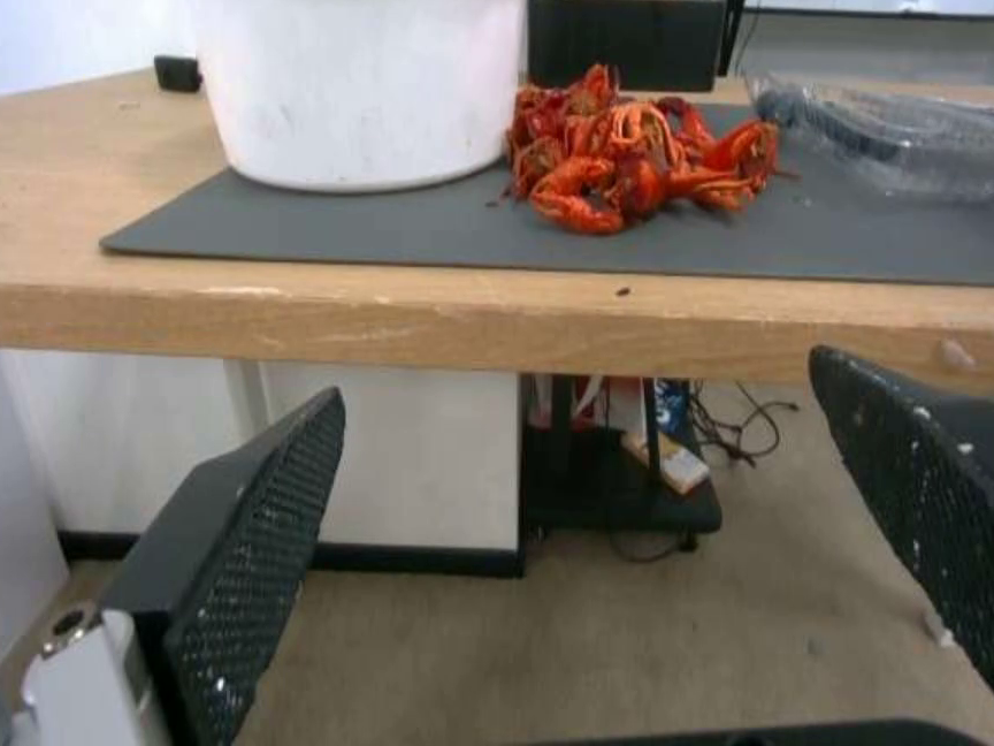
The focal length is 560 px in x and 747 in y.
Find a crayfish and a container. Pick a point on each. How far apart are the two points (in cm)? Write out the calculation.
Crayfish: at (582, 189), depth: about 27.2 cm
Container: at (360, 76), depth: about 28.5 cm
Gap in the image plane: about 12.1 cm
Depth gap = 28.5 - 27.2 = 1.3 cm
Straight-line distance = sqrt(gap in the image plane^2 + depth gap^2) = sqrt(12.1^2 + 1.3^2) = 12.2 cm
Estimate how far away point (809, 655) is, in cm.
102.9
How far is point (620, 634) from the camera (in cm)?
105.3
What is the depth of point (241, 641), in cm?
8.3
